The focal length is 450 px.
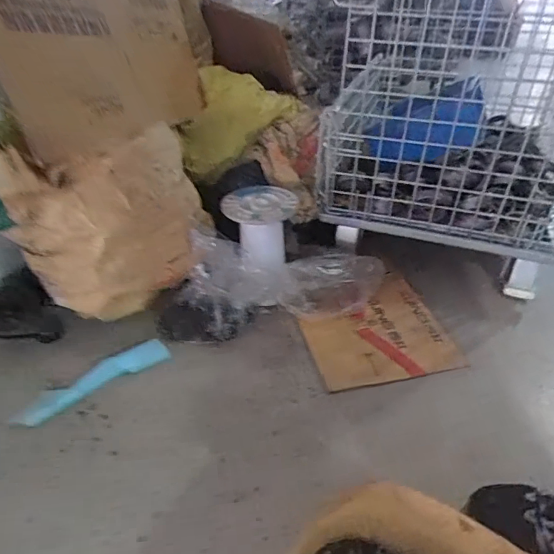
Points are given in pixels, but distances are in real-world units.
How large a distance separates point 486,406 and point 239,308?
53.6 cm

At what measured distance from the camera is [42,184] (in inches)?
32.34

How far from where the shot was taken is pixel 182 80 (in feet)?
3.940

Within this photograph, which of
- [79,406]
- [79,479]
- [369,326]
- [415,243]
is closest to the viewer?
[79,479]

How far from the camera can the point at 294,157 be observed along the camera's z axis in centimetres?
129.0

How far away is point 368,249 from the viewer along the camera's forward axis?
45.14 inches

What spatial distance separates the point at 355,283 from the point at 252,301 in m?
0.251

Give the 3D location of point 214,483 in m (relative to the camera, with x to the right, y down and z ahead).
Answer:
(-0.099, 0.325, 0.702)

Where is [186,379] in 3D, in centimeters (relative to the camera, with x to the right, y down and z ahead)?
(-17.7, 20.2, 87.5)

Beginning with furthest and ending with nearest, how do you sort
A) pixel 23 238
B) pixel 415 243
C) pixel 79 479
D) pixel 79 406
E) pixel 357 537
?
pixel 415 243
pixel 23 238
pixel 79 406
pixel 79 479
pixel 357 537

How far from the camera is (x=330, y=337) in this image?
97.9cm

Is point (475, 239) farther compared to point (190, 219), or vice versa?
point (475, 239)

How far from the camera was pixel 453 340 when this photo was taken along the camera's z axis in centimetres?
98.7

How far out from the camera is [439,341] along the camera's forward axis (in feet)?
3.210

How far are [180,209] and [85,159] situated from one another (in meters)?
0.196

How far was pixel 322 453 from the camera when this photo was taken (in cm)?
75.6

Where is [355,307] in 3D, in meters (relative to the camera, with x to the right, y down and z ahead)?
(0.183, 0.072, 1.038)

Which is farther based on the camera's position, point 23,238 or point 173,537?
point 23,238

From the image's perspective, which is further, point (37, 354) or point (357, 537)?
point (37, 354)

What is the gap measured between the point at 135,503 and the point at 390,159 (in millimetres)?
877

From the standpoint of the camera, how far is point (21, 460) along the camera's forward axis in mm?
723

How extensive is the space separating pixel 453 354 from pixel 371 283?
9.59 inches

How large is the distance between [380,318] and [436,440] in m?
0.313
